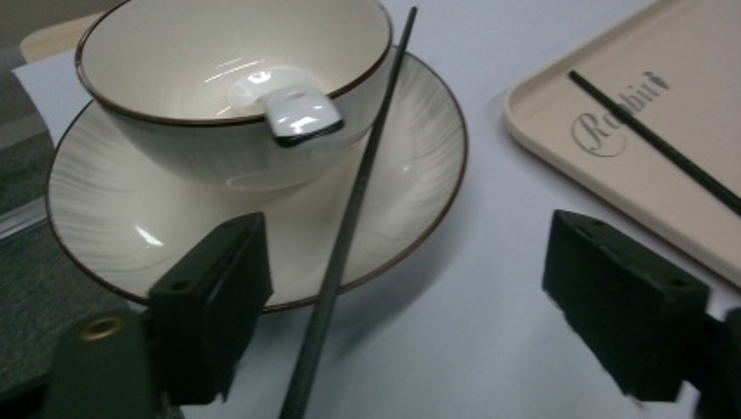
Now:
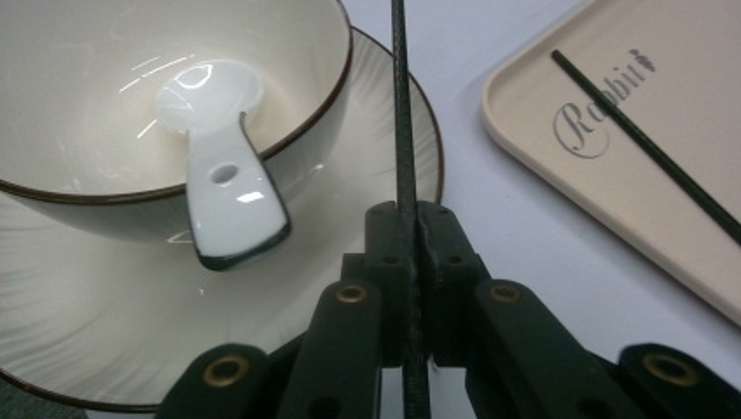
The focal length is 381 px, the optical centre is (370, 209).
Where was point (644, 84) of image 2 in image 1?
[658, 99]
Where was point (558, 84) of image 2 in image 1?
[575, 98]
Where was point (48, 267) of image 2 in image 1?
[132, 217]
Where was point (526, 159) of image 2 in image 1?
[545, 154]
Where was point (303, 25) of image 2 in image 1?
[353, 31]
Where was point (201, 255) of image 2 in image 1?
[276, 137]
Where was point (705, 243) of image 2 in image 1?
[725, 231]
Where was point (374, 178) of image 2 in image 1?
[407, 163]
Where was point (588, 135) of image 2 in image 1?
[604, 138]
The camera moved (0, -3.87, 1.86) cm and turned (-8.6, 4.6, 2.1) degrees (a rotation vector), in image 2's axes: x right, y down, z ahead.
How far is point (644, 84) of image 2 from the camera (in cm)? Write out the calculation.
Same point in image 1: (658, 99)
Lens distortion: small
With the camera's turn undone = (658, 99) rotated by (8.6, -4.6, -2.1) degrees = (622, 32)
Parallax in y = 32 − 84 = -52 px
Pixels from centre = 32 − 209 = -177 px
Depth = (focal length × move down − pixels from centre × move ahead) / parallax = (381 × (-3.87) − (-177) × 1.86) / (-52) = (-1474.47 − (-329.22)) / (-52) = -1145.25 / (-52) = 22.0 cm
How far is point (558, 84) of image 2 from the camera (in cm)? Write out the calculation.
Same point in image 1: (575, 98)
Lens distortion: small
With the camera's turn undone = (575, 98) rotated by (8.6, -4.6, -2.1) degrees = (542, 31)
Parallax in y = 31 − 84 = -53 px
Pixels from centre = 31 − 209 = -178 px
Depth = (focal length × move down − pixels from centre × move ahead) / parallax = (381 × (-3.87) − (-178) × 1.86) / (-53) = (-1474.47 − (-331.08)) / (-53) = -1143.39 / (-53) = 21.6 cm
